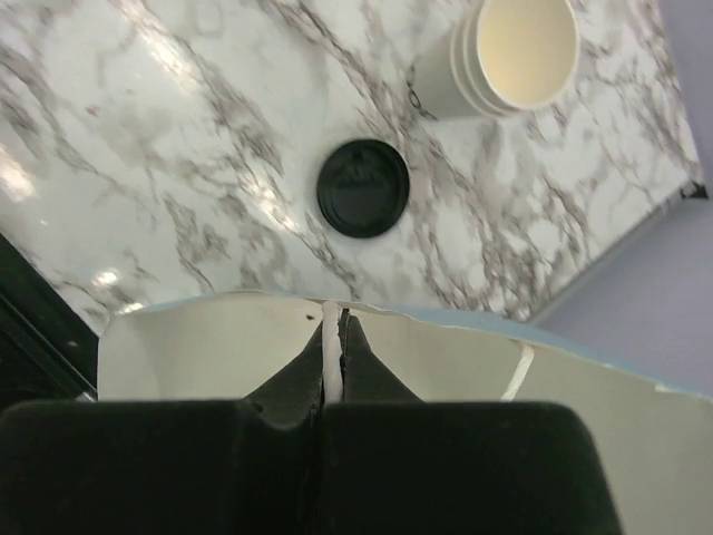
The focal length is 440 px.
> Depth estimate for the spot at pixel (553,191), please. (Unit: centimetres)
51.0 centimetres
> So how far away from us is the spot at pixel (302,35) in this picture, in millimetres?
384 millimetres
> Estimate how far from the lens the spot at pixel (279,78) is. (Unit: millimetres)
383 millimetres
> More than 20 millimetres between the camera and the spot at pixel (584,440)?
yes
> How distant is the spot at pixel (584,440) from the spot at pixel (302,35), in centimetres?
42.0 centimetres
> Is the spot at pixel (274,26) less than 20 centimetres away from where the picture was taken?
no
